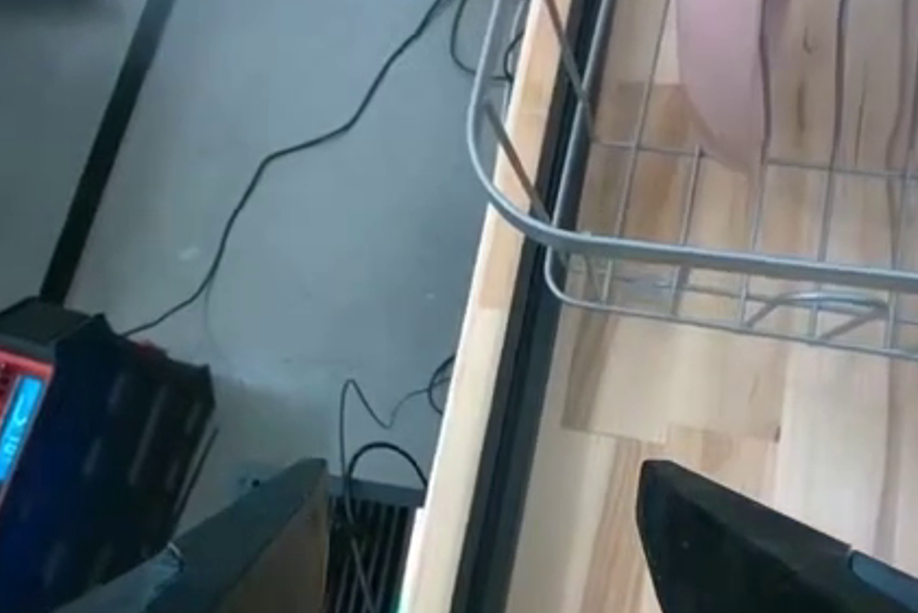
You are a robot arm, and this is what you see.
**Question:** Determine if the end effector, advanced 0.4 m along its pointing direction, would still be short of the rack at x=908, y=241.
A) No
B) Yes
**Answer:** A

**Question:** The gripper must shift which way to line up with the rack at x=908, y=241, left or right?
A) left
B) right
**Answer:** B

